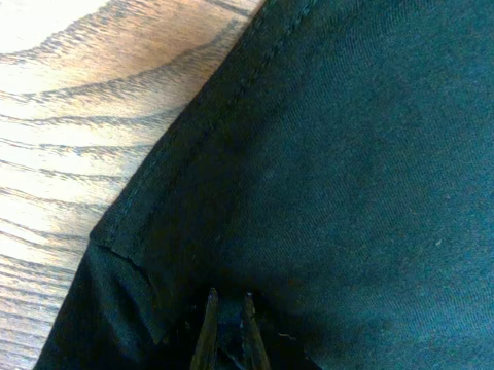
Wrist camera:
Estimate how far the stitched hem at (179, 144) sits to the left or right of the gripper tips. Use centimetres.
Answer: 1.3 left
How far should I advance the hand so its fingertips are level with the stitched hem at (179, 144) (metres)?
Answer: 0.014
